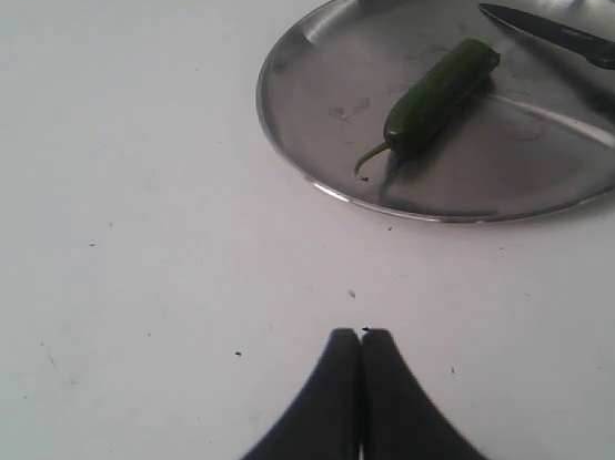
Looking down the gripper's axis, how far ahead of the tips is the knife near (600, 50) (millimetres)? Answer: 261 millimetres
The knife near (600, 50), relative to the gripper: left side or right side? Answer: Right
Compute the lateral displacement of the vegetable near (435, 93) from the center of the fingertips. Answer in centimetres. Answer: Right 4.7 centimetres
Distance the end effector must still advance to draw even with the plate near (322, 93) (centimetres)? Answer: 28.2 centimetres
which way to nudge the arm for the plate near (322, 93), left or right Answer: Left
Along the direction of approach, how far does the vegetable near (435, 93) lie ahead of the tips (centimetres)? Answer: 23.3 centimetres
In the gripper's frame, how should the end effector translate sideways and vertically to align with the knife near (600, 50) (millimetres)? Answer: Right 152 millimetres, then up 52 millimetres
